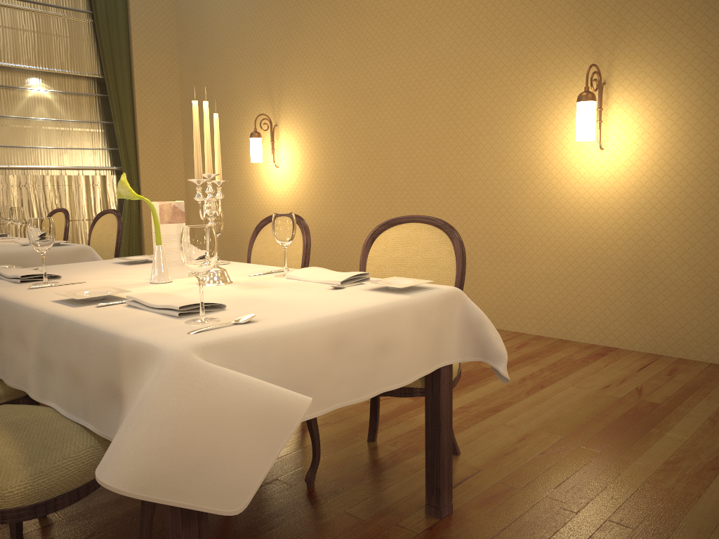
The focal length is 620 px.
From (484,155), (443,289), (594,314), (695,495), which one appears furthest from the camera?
(484,155)

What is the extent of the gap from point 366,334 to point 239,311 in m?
0.33

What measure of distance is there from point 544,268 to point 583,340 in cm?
55

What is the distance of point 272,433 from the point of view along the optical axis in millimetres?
1252

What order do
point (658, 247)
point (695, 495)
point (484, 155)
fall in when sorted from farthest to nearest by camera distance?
point (484, 155) → point (658, 247) → point (695, 495)

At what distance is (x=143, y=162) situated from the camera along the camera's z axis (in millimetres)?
6969

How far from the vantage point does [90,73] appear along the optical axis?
21.6 ft

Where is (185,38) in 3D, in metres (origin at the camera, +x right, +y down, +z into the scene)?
(-1.97, -2.62, 7.04)

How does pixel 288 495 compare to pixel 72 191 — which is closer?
pixel 288 495

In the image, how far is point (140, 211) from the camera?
704cm

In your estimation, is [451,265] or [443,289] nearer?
[443,289]

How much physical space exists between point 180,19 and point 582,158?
16.6 feet

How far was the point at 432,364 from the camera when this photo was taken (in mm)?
1879

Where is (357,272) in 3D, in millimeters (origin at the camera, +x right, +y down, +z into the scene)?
(-8, 11, 2076)

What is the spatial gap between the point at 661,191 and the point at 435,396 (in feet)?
8.39

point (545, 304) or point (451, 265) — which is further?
point (545, 304)

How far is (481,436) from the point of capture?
2.67 metres

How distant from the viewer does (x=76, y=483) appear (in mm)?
1413

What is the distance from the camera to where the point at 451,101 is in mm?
4720

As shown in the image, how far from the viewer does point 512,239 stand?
4.49 metres

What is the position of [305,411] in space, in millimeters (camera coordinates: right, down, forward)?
(-109, 289, 1268)

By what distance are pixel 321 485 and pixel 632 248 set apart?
2.66 meters

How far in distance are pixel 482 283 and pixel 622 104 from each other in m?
1.58
